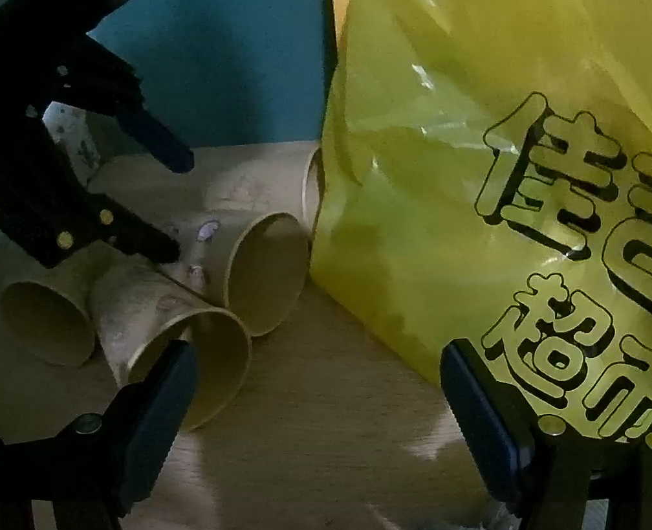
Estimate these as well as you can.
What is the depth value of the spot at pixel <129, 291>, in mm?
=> 187 millimetres
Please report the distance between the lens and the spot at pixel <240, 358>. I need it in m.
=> 0.201 metres
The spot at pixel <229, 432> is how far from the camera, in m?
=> 0.193 metres
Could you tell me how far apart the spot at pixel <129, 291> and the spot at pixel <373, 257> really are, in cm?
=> 12.9 centimetres
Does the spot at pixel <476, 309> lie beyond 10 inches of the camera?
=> No
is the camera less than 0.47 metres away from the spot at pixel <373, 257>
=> Yes
